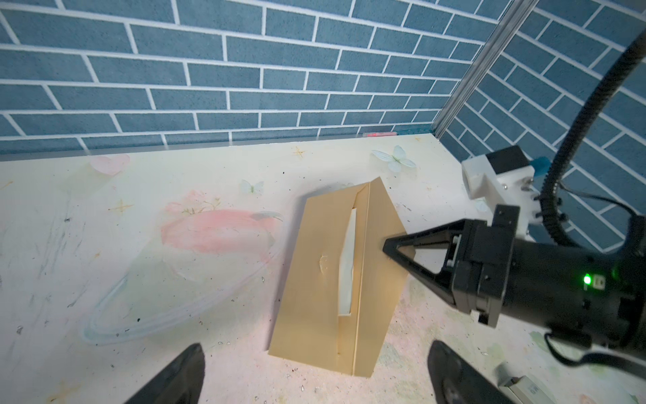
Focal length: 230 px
In a straight line, how far is the long mustard-yellow paper envelope @ column 315, row 279 from the fingertips in centimeters? Answer in a sentence.
The separation between the fingertips and the long mustard-yellow paper envelope @ column 315, row 279 measures 19.5 cm.

How far apart sideways are the gripper tips and the tan letter @ column 349, row 258, and in what direction in centimeters? Answer in a sentence.
With respect to the gripper tips, the lateral displacement of the tan letter @ column 349, row 258 is 4.7 cm to the right.

How far must you still advance to be level with the tan letter @ column 349, row 258 in centimeters? Answer in a sentence.
The remaining forward travel before the fingers are even with the tan letter @ column 349, row 258 is 17.4 cm.

